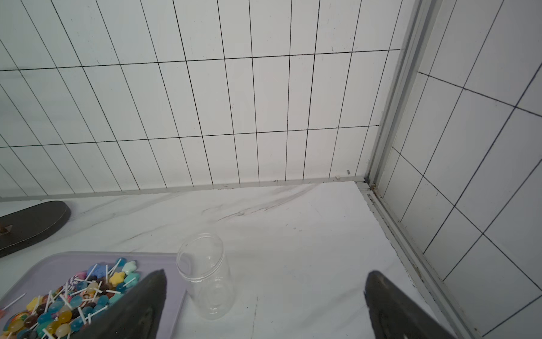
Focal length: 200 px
<question>Kindly provide the distance between the tray at (159,263) and point (210,19). Measure in centimetres.</question>
<answer>44.8 cm</answer>
<question>Q: distance between point (182,231) and point (272,326)? Measure in centimetres.</question>
<answer>26.1 cm</answer>
<question>Give me the depth of point (312,91). Measure in centimetres.</question>
<answer>46.3 cm</answer>
<question>Compute the depth of the tray at (159,263) in camera coordinates. Measure in centimetres.</question>
<answer>38.7 cm</answer>
